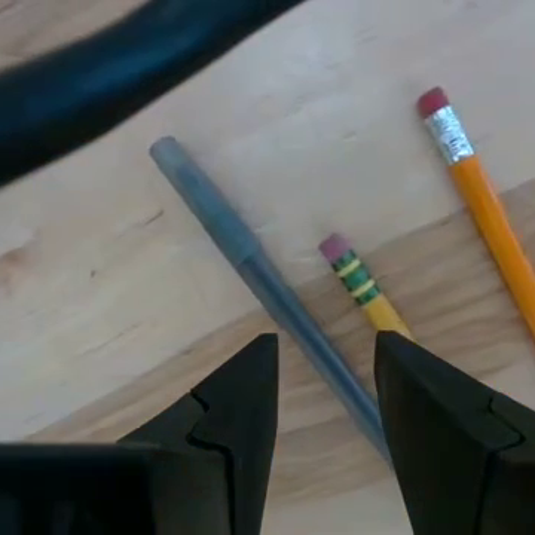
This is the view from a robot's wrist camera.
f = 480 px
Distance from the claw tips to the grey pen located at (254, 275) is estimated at 0.04 m.
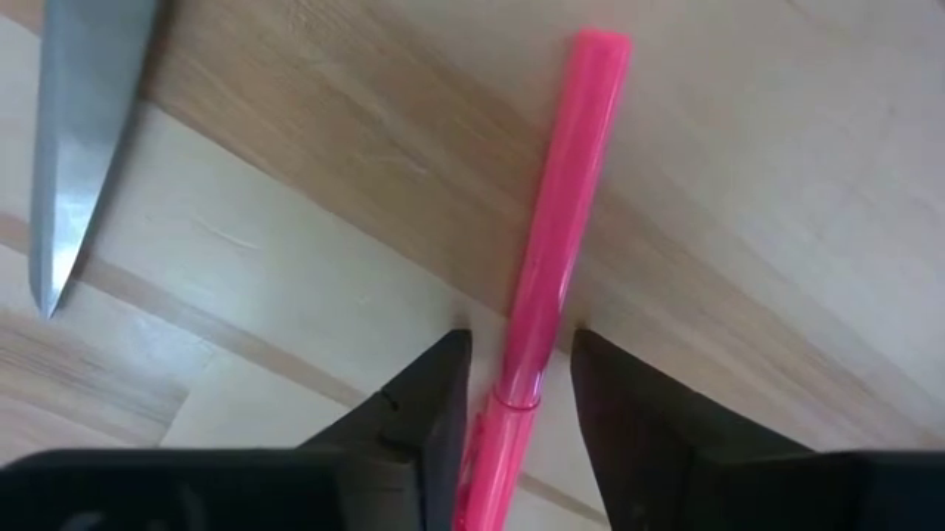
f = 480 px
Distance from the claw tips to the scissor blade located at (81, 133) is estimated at 0.09 m.
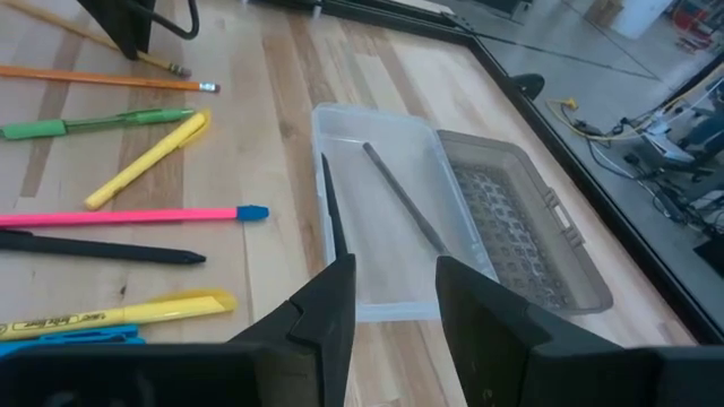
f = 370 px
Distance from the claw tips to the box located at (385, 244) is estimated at 0.21 m.
